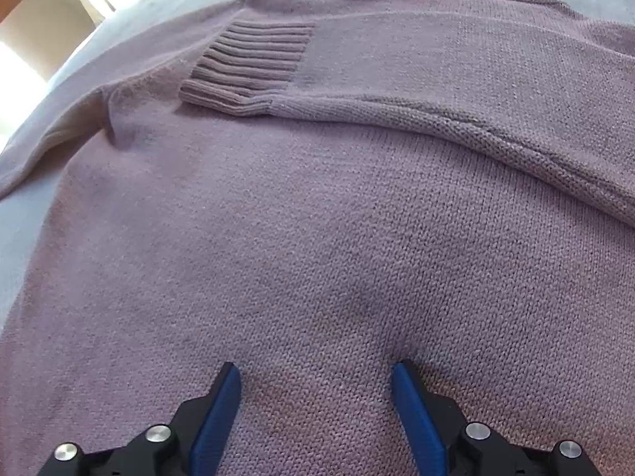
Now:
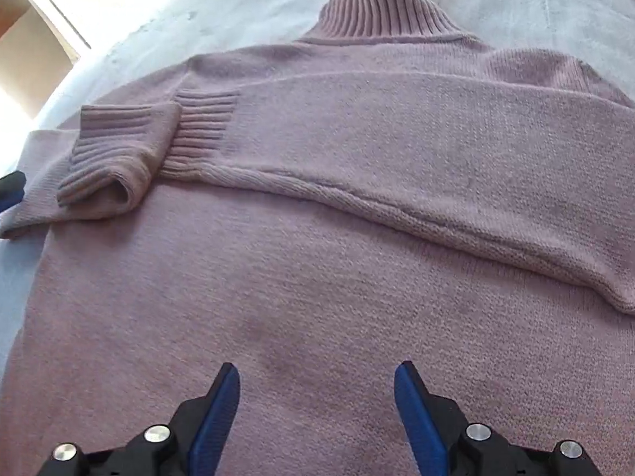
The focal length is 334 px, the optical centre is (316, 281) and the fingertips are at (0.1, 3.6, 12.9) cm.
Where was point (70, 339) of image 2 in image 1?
[82, 308]
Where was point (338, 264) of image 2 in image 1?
[480, 218]
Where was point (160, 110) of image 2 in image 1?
[210, 40]
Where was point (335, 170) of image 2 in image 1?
[463, 104]
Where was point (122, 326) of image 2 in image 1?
[158, 291]
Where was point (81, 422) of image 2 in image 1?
[94, 421]
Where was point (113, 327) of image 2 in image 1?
[145, 292]
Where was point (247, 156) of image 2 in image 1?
[334, 87]
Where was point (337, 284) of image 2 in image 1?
[482, 243]
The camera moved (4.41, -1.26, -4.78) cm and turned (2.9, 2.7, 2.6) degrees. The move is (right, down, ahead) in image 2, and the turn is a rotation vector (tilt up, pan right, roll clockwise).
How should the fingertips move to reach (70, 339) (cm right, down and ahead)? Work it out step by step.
In image 1: (82, 308)
Lens distortion: too large to triangulate
Estimated depth ≈ 18.4 cm
Right of the camera ≈ -17.2 cm
Down from the camera ≈ 4.1 cm
From the fingertips = (right, down, depth) − fingertips = (-17.2, 4.1, 18.4) − (0.1, 3.6, 12.9) = (-17.3, 0.5, 5.5) cm
Would closing now pinch that exact spot? no
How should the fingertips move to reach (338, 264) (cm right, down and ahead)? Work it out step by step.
In image 1: (480, 218)
Lens distortion: too large to triangulate
Estimated depth ≈ 16.3 cm
Right of the camera = (x − centre x) × depth / focal length = (338 − 316) × 16.3 / 334 = 1.1 cm
Down from the camera = (y − centre y) × depth / focal length = (264 − 281) × 16.3 / 334 = -0.8 cm
From the fingertips = (right, down, depth) − fingertips = (1.1, -0.8, 16.3) − (0.1, 3.6, 12.9) = (1.0, -4.4, 3.4) cm
Would closing now pinch that exact spot? no
